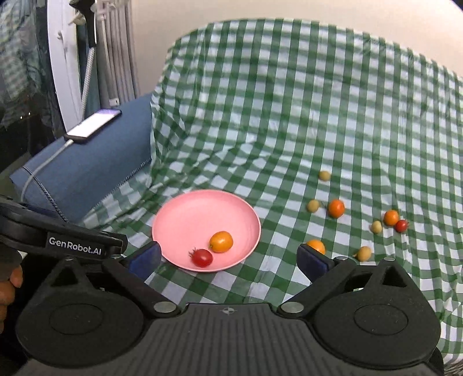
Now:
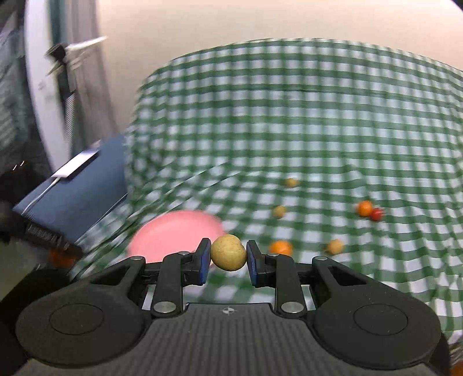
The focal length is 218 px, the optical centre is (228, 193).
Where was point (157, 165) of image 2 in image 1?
[182, 133]
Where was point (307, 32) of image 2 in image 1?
[359, 24]
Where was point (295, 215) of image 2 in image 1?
[328, 212]
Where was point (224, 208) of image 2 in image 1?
[256, 193]
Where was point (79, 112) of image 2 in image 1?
[99, 66]
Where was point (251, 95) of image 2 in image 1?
[291, 75]
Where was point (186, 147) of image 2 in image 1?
[216, 118]
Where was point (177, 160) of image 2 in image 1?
[205, 130]
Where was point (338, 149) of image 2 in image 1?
[372, 150]
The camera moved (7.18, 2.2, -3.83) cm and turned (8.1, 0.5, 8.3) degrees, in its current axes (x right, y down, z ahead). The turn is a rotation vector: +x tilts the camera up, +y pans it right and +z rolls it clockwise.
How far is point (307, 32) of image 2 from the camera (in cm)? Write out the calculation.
In image 1: (359, 24)
Lens distortion: too large to triangulate
Depth ≈ 63.2 cm
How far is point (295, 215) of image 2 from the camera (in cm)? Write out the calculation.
In image 1: (328, 212)
Lens distortion: too large to triangulate
Depth ≈ 47.8 cm
